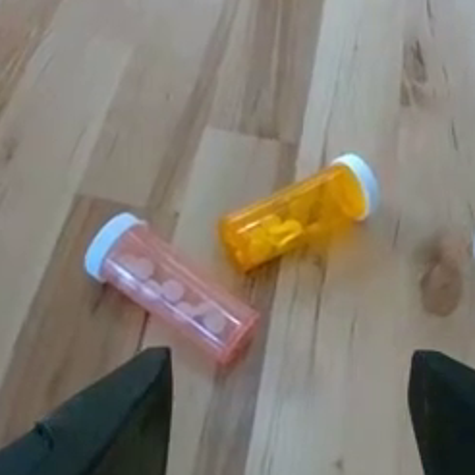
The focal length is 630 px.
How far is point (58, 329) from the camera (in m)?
0.23
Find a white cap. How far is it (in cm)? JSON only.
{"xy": [122, 221], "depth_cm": 22.7}
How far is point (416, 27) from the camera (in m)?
0.34
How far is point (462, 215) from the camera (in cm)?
27.4
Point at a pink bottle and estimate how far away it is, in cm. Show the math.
Pixel: (132, 259)
Edges: (98, 236), (250, 338)
Size in pixels = √((250 - 98)² + (338 - 236)²) = 183 px
Physical size ≈ 6.5 cm
Depth = focal length · physical size / size in pixels = 630 · 6.5 / 183 = 22.4 cm
